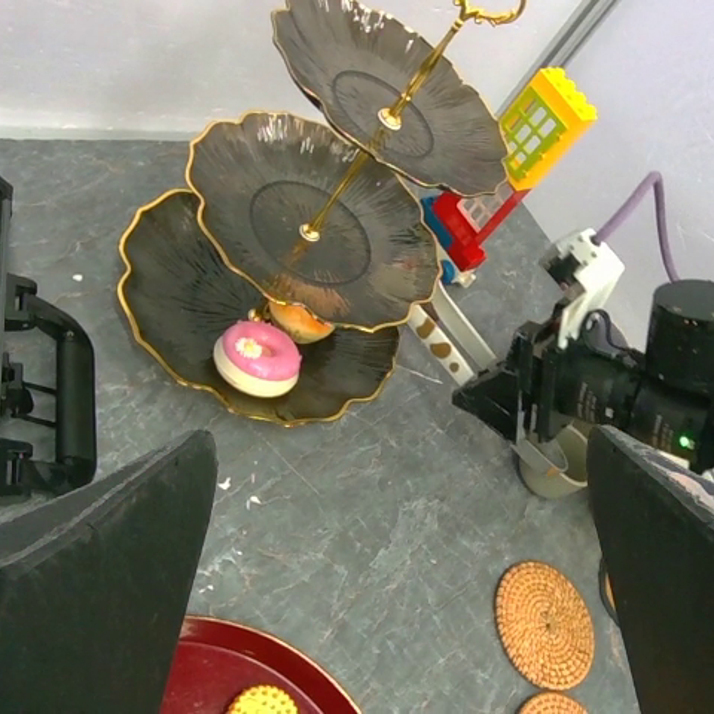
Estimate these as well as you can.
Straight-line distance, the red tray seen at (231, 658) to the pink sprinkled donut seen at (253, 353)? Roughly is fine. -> 0.21 m
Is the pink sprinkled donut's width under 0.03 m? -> nope
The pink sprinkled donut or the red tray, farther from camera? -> the pink sprinkled donut
